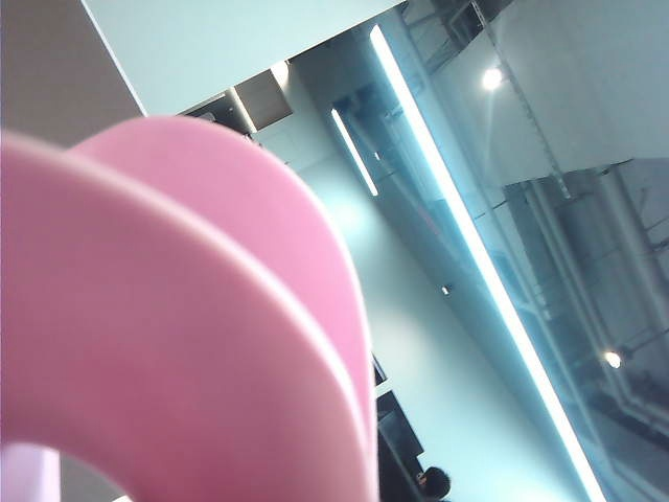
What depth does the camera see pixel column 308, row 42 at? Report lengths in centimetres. Estimated at 230.8 cm.
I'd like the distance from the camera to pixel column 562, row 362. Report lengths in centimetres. Its depth is about 421.4 cm.
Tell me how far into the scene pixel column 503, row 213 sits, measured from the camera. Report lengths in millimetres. Close to 3916 mm.
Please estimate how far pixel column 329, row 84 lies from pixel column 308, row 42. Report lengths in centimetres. That's roughly 294.4 cm.
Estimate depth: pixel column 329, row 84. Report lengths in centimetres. That's 514.5 cm.
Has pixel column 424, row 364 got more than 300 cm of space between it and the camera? Yes
